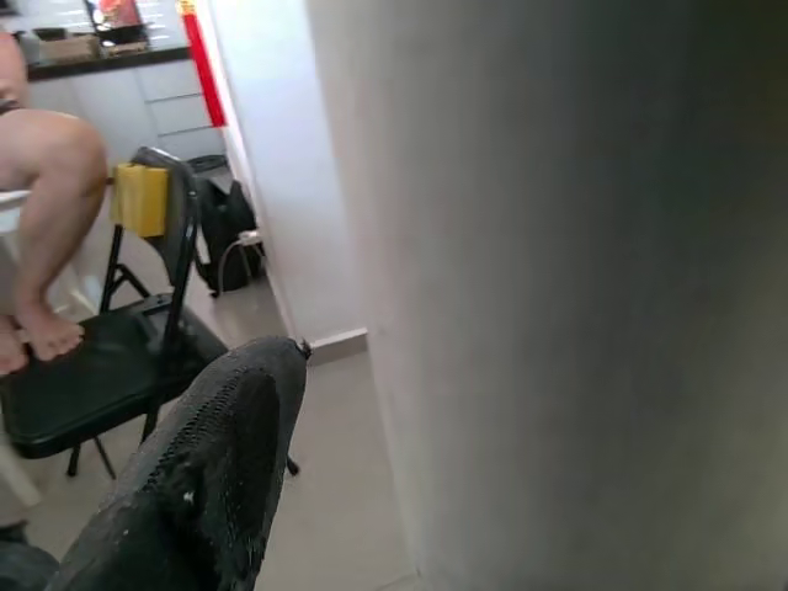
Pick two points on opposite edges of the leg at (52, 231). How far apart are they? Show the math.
True size ~ 51.6 cm
Opposite edges: (52, 113), (52, 357)
Apparent size = 357 - 113 = 244 px
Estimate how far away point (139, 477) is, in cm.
6.4
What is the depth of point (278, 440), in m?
0.080
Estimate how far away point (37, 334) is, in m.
1.084
